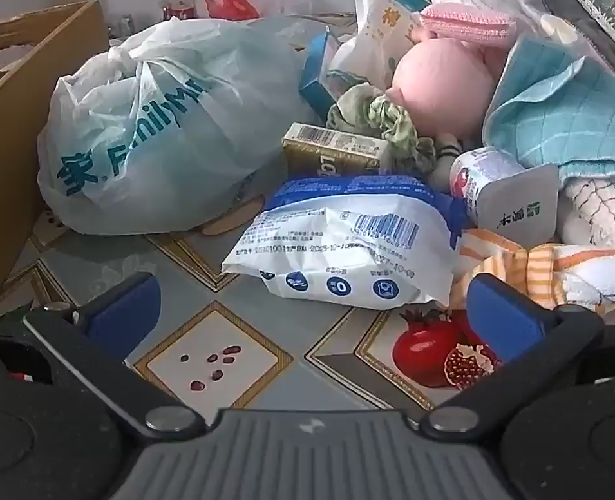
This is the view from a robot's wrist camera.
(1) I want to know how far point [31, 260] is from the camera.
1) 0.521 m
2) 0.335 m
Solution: 2
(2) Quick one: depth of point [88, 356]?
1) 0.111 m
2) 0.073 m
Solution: 2
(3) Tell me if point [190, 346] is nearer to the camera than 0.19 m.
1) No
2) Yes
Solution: 1
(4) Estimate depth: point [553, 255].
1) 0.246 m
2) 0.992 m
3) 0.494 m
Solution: 1
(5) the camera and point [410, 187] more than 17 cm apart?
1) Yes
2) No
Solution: 1
